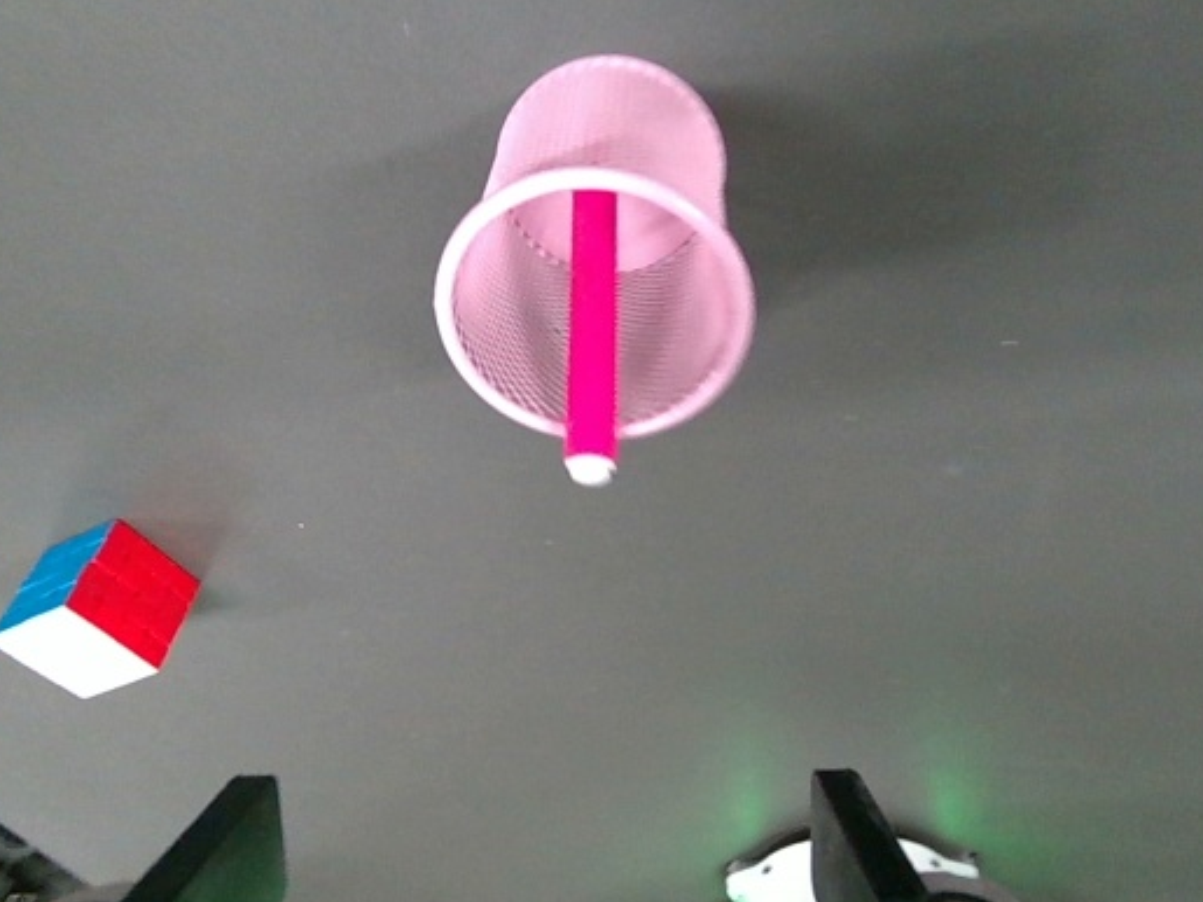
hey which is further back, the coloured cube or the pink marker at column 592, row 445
the coloured cube
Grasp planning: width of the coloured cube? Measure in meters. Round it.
0.08 meters
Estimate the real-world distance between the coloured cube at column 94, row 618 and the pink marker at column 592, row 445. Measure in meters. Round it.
0.31 meters
